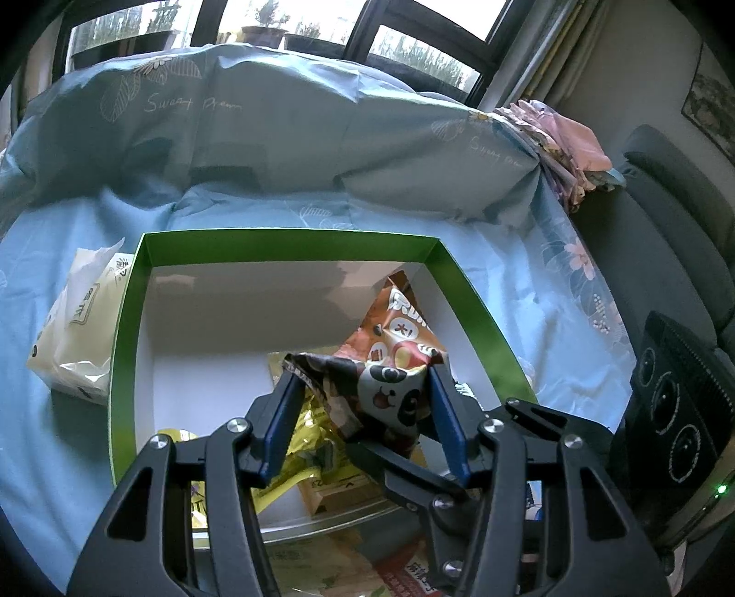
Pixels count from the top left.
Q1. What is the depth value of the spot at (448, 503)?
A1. About 7.8 centimeters from the camera.

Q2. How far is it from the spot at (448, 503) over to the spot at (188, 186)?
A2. Roughly 40.9 centimeters.

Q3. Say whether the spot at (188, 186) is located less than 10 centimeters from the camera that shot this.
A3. No

